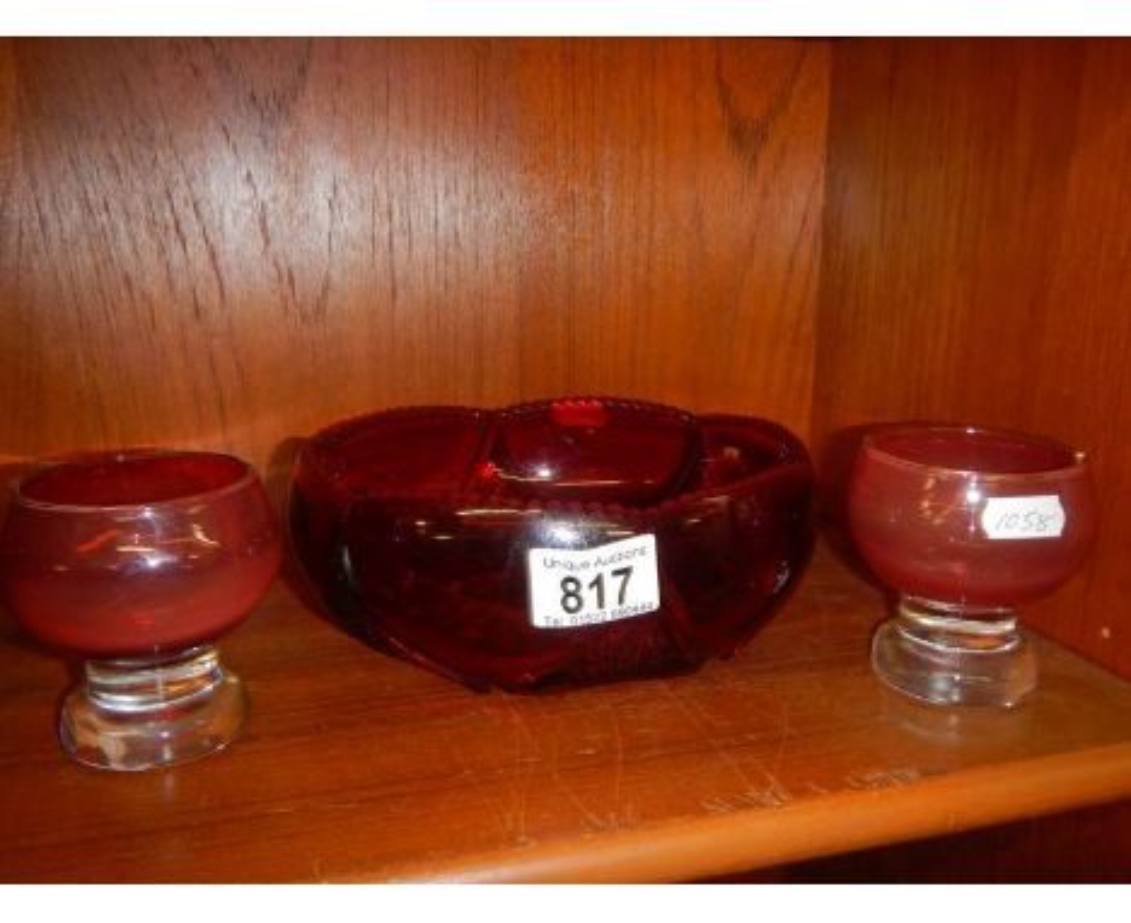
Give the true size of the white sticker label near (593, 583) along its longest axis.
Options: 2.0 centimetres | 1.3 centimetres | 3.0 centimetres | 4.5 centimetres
4.5 centimetres
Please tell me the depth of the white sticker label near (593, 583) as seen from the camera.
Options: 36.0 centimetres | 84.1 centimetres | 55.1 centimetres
55.1 centimetres
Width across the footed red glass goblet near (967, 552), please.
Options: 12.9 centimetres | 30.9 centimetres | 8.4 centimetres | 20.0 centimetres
8.4 centimetres
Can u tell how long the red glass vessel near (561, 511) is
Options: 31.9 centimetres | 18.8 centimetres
18.8 centimetres
